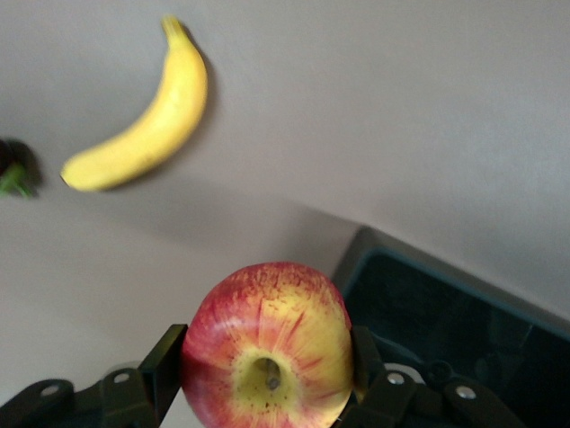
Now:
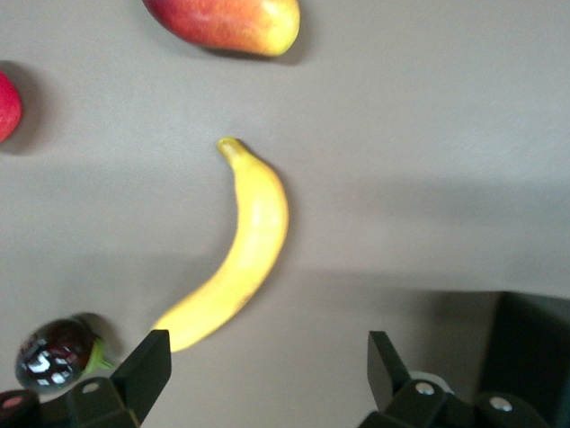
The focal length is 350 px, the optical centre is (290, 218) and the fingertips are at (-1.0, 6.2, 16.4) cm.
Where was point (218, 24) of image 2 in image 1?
out of view
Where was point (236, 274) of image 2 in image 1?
[146, 135]
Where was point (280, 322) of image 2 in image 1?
[178, 195]
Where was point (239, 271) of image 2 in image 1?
[149, 133]
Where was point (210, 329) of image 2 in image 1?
[112, 177]
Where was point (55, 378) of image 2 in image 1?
out of view
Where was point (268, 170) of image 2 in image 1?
[197, 57]
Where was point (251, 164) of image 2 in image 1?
[184, 46]
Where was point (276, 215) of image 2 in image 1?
[191, 94]
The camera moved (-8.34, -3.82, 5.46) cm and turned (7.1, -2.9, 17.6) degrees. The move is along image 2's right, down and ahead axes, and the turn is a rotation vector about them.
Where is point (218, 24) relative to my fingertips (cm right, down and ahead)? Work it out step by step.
Match in image 1: out of view, so can't triangulate
Depth by eye ≈ 23.6 cm
Right of the camera ≈ -5.0 cm
Down from the camera ≈ -13.2 cm
Offset = (right, down, depth) - fingertips = (-5.0, -13.2, 23.6) - (-1.0, 6.2, 16.4) = (-4.0, -19.4, 7.2) cm
If I closed now, would that point be between the fingertips? no
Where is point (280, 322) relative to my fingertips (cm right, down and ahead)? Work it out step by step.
Match in image 1: (178, 195)
Lens distortion: small
Corrected for the turn = (178, 195) rotated by (-7.1, 2.9, -17.6) degrees = (201, 270)
Parallax in x = 201 - 280 = -79 px
Pixels from centre = 201 - 290 = -89 px
Depth = (focal length × move right - pixels from centre × move ahead) / parallax = (350 × (-8.34) - (-89) × 5.46) / (-79) = (-2919 - (-485.94)) / (-79) = -2433.06 / (-79) = 30.8 cm
Right of the camera = (x - centre x) × depth / focal length = (280 - 290) × 30.8 / 350 = -0.9 cm
Down from the camera = (y - centre y) × depth / focal length = (322 - 218) × 30.8 / 350 = 9.2 cm
Offset = (right, down, depth) - fingertips = (-0.9, 9.2, 30.8) - (-1.0, 6.2, 16.4) = (0.1, 3.0, 14.4) cm
If I closed now, would that point be between the fingertips? no
